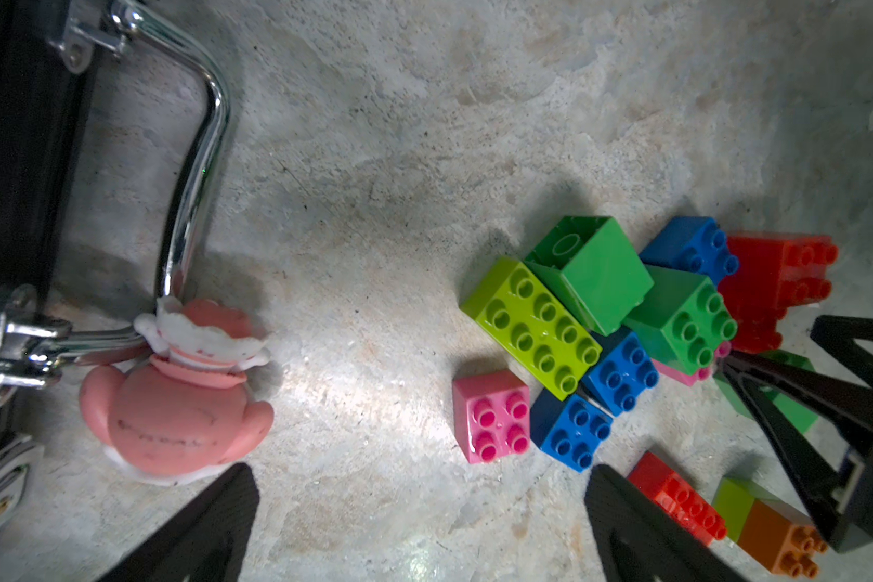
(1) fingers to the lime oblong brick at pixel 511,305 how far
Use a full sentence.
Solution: The fingertips are 7.8 cm from the lime oblong brick at pixel 511,305.
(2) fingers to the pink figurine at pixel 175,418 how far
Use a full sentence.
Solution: The fingertips are 7.9 cm from the pink figurine at pixel 175,418.
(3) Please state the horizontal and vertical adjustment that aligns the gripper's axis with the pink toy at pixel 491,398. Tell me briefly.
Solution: Move the gripper 3.2 cm right and 2.9 cm down.
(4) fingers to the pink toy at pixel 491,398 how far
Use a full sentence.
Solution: The fingertips are 7.0 cm from the pink toy at pixel 491,398.
